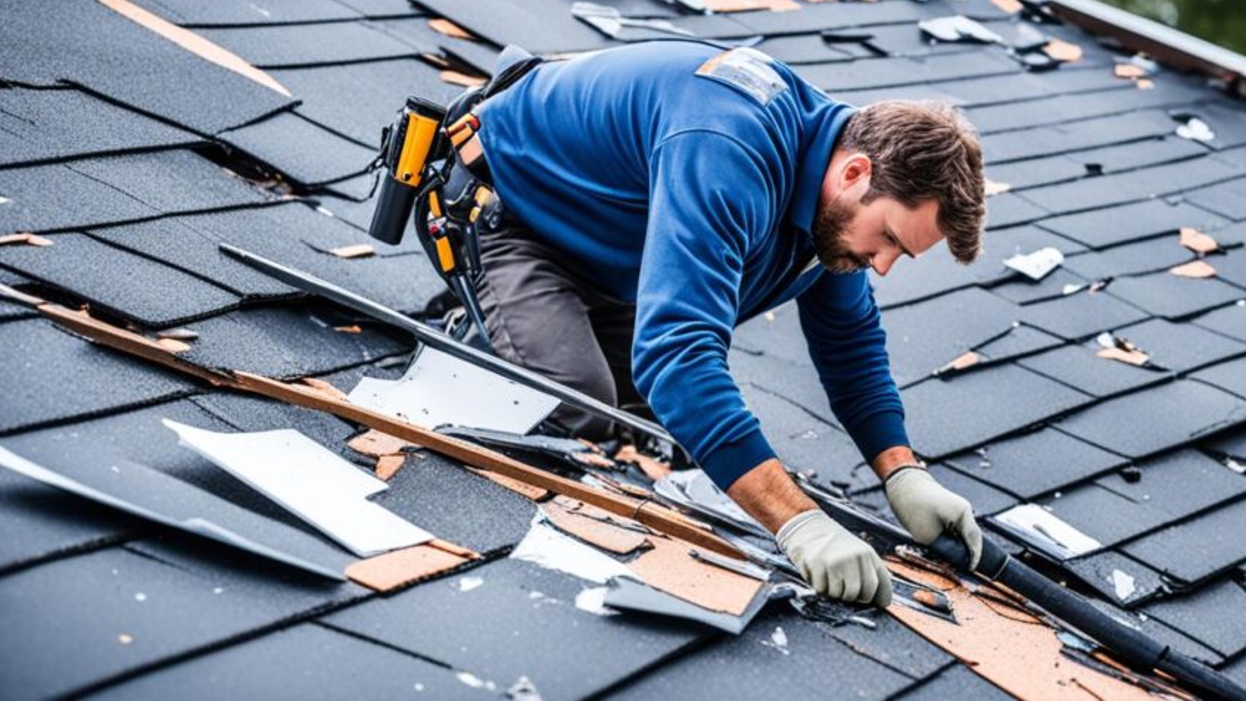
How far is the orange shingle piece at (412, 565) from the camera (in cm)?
199.2
